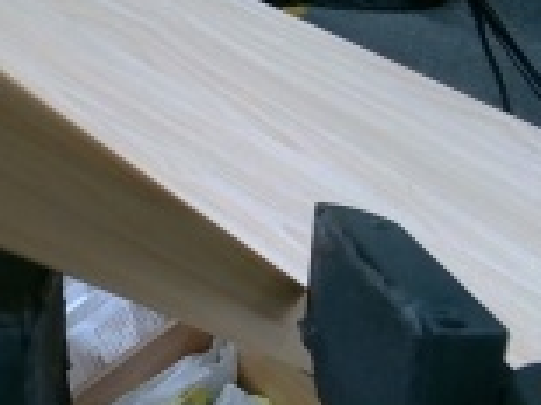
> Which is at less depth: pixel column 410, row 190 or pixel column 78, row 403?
pixel column 78, row 403
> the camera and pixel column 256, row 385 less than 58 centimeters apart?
Yes
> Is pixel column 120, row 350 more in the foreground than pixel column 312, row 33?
Yes
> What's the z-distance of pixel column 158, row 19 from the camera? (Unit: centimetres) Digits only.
55
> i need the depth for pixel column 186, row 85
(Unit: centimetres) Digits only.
49
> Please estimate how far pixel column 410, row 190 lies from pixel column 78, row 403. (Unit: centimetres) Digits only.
25
